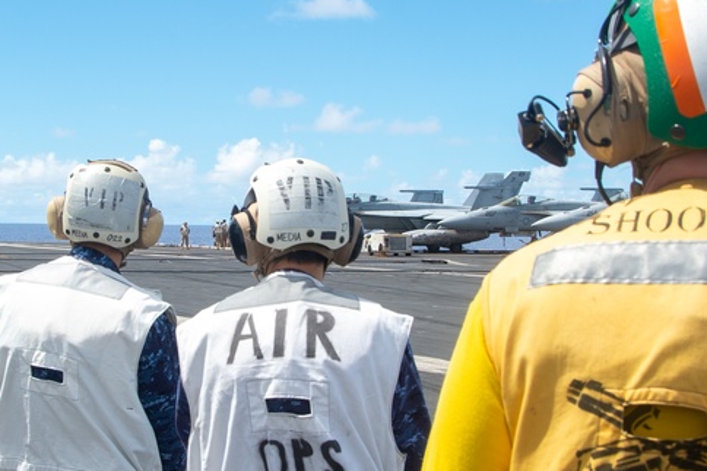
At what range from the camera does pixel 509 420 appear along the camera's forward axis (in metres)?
1.88

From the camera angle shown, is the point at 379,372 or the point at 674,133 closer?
the point at 674,133

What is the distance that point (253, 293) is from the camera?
3150 millimetres

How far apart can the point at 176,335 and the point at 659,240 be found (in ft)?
6.82

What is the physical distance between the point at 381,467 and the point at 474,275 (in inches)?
1340

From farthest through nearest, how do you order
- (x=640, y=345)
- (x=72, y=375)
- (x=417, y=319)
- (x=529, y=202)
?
(x=529, y=202) → (x=417, y=319) → (x=72, y=375) → (x=640, y=345)

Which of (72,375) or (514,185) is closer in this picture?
(72,375)

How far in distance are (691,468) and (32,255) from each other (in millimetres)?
47400

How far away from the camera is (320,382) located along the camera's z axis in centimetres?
296

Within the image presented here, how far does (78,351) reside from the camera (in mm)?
3510

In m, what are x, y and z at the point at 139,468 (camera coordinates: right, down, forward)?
(-0.72, 0.78, 3.55)

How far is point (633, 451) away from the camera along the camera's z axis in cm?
175

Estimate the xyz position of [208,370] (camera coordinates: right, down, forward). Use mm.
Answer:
(-423, 393, 3080)

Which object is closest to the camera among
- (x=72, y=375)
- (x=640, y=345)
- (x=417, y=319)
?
(x=640, y=345)

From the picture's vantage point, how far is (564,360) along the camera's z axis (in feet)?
5.81

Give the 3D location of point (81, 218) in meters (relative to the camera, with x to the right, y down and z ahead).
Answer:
(-0.99, -0.06, 3.82)

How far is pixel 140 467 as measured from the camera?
3.56 m

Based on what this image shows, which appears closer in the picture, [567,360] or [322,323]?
[567,360]

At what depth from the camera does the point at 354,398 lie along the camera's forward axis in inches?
117

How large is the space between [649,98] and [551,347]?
0.51m

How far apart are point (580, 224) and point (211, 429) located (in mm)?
1533

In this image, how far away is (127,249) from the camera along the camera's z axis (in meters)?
3.91

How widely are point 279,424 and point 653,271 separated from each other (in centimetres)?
149
